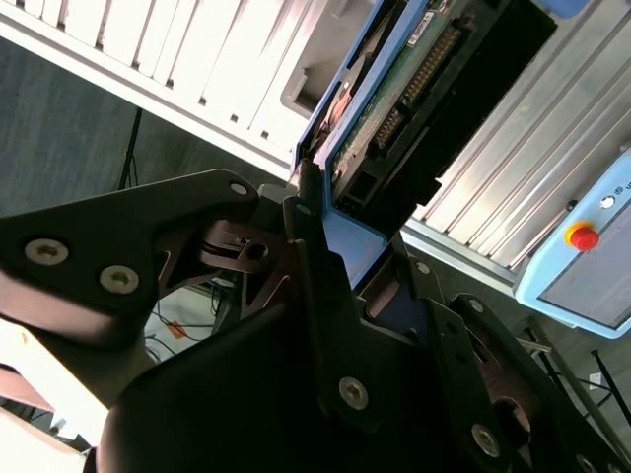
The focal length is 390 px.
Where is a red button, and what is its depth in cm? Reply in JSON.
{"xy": [583, 236], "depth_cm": 47.5}
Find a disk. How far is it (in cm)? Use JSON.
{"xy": [394, 109], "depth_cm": 11.8}
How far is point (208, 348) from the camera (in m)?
0.068
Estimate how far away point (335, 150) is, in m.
0.155
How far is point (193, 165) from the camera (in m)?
1.339
